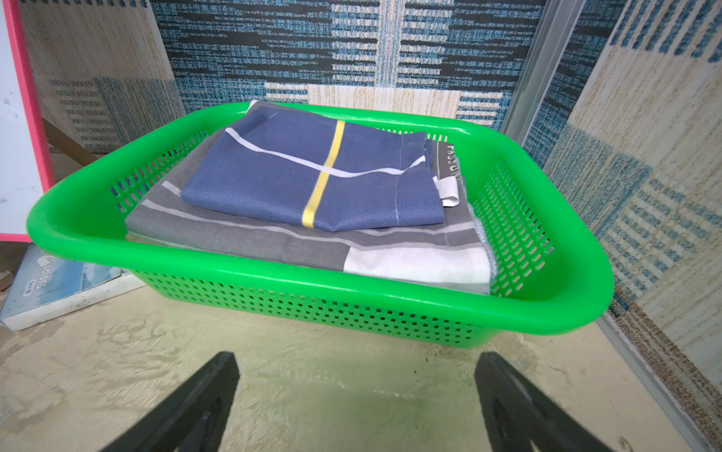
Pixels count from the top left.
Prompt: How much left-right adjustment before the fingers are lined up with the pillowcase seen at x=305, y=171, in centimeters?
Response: 5.1 cm to the left.

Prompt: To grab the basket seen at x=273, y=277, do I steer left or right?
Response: Left.

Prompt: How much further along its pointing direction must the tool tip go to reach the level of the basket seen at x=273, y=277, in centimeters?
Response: 4.8 cm.

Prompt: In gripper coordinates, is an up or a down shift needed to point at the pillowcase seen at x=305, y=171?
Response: Up.

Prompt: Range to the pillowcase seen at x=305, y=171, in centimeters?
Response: 24.4 cm.

